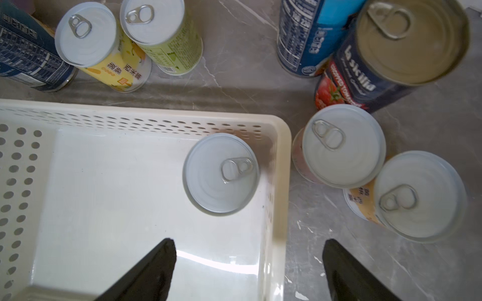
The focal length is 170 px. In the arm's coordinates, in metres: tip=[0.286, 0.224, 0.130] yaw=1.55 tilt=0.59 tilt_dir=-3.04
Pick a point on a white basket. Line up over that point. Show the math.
White basket: at (104, 201)
Going straight down, the gripper lands at: (255, 206)
Error right in the picture ≈ -0.209 m
Error up in the picture ≈ 0.003 m
Picture right, in the arm's axes = (cos(yaw), sin(yaw)) = (cos(1.55), sin(1.55)) = (0.021, 1.000)
Picture up, in the arm's axes = (-sin(yaw), cos(yaw)) = (-1.000, 0.021)
Move = error right × picture right + error up × picture up = -0.209 × (0.021, 1.000) + 0.003 × (-1.000, 0.021) = (-0.007, -0.209) m
Target = tip + move = (0.286, 0.224) + (-0.007, -0.209) = (0.279, 0.015) m
Length of the move = √((-0.007)² + (-0.209)²) = 0.209 m
Lined up before the move (within 0.02 m)? 0.209 ≥ 0.02, so no
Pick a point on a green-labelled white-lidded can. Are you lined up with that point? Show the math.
Green-labelled white-lidded can: at (156, 22)
Going straight down, the gripper lands at: (255, 206)
Error right in the picture ≈ -0.109 m
Error up in the picture ≈ 0.196 m
Picture right, in the arm's axes = (cos(yaw), sin(yaw)) = (cos(1.55), sin(1.55)) = (0.021, 1.000)
Picture up, in the arm's axes = (-sin(yaw), cos(yaw)) = (-1.000, 0.021)
Move = error right × picture right + error up × picture up = -0.109 × (0.021, 1.000) + 0.196 × (-1.000, 0.021) = (-0.198, -0.105) m
Target = tip + move = (0.286, 0.224) + (-0.198, -0.105) = (0.088, 0.119) m
Length of the move = √((-0.198)² + (-0.105)²) = 0.224 m
Lined up (within 0.02 m)? 0.224 ≥ 0.02, so no
